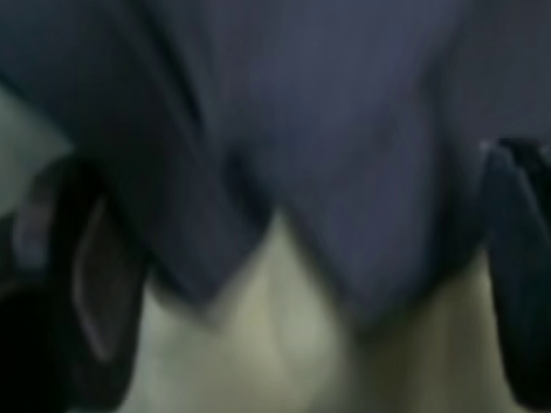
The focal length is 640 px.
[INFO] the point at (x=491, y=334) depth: 6.1 inches
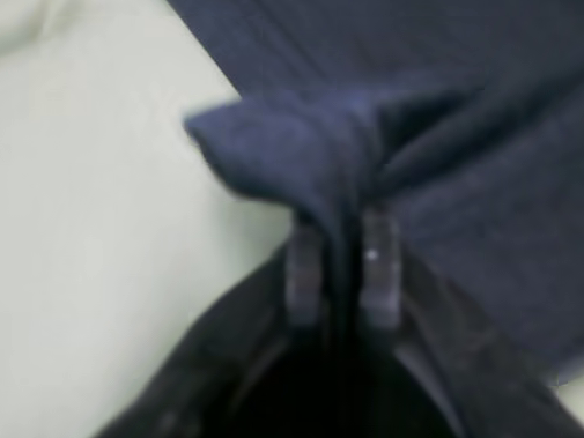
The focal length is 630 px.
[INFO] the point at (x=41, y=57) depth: 8.0 inches
